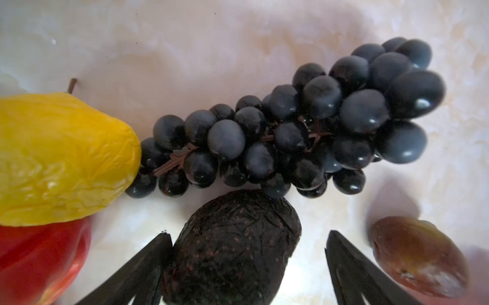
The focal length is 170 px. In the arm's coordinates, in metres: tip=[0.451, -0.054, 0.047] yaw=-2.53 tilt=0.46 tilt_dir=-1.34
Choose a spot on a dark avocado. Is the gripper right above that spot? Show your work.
Dark avocado: pixel (232, 247)
Where the gripper would land: (246, 242)
Error right in the image ≈ -0.009 m
Error up in the image ≈ 0.009 m (measured in the arm's xy plane; from this camera angle, the point appears below the landing spot)
Image right, in the arm's axes = (cos(yaw), sin(yaw)) = (cos(-2.53), sin(-2.53)) = (-0.819, -0.574)
Image up, in the arm's axes = (-sin(yaw), cos(yaw)) = (0.574, -0.819)
Move = error right × image right + error up × image up = -0.009 × (-0.819, -0.574) + 0.009 × (0.574, -0.819) = (0.013, -0.002) m
Target = tip + move = (0.451, -0.054) + (0.013, -0.002) = (0.464, -0.056) m
Length of the move = √(0.013² + (-0.002)²) = 0.013 m
Lined up (within 0.02 m)? 0.013 < 0.02, so yes
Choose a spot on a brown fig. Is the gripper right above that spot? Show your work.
Brown fig: pixel (418, 253)
Where the gripper would land: (246, 242)
Error right in the image ≈ 0.115 m
Error up in the image ≈ -0.017 m
Image right, in the arm's axes = (cos(yaw), sin(yaw)) = (cos(-2.53), sin(-2.53)) = (-0.819, -0.574)
Image up, in the arm's axes = (-sin(yaw), cos(yaw)) = (0.574, -0.819)
Move = error right × image right + error up × image up = 0.115 × (-0.819, -0.574) + (-0.017) × (0.574, -0.819) = (-0.104, -0.052) m
Target = tip + move = (0.451, -0.054) + (-0.104, -0.052) = (0.347, -0.106) m
Length of the move = √((-0.104)² + (-0.052)²) = 0.116 m
Lined up (within 0.02 m)? 0.116 ≥ 0.02, so no
